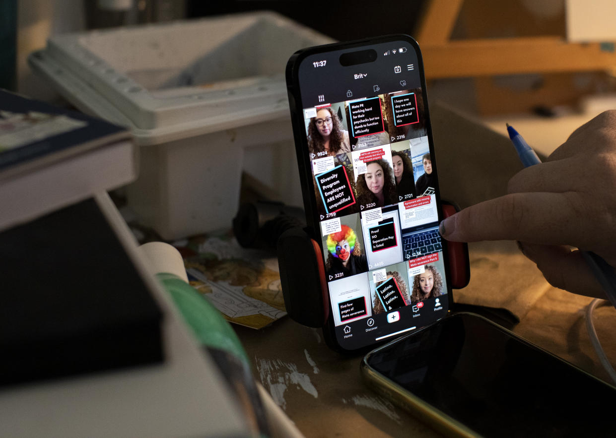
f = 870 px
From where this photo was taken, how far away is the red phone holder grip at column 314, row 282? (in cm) 41.2 cm
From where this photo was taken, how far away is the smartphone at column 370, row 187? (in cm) 43.7 cm
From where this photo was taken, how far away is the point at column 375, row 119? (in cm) 43.6 cm
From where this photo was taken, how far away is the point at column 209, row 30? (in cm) 65.0 cm
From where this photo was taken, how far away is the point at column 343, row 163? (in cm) 42.9 cm
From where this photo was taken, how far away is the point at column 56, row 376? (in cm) 30.2 cm
